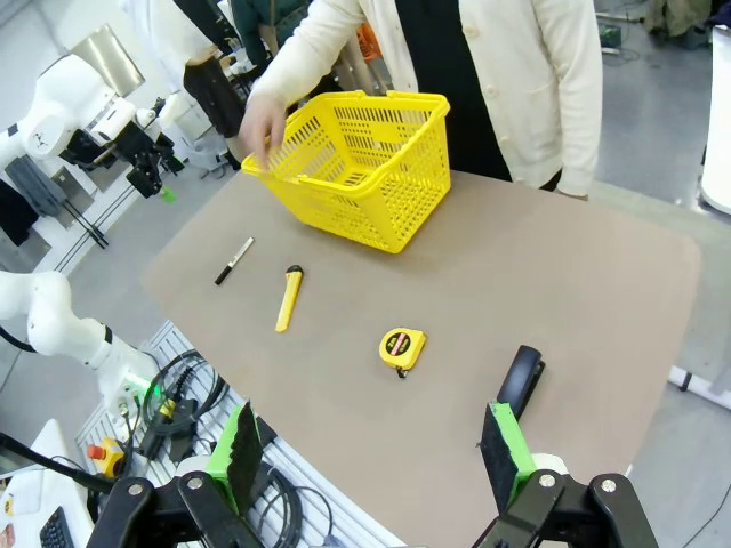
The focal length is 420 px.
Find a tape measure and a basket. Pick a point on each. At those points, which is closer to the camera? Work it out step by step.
Tape measure: at (402, 345), depth ≈ 58.3 cm
Basket: at (356, 168), depth ≈ 91.1 cm
Compare the depths: 58.3 < 91.1
Closer to the camera: tape measure
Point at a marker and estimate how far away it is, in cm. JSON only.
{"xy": [237, 257], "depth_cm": 101.5}
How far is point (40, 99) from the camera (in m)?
0.465
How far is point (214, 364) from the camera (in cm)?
82.8
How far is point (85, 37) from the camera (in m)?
2.815
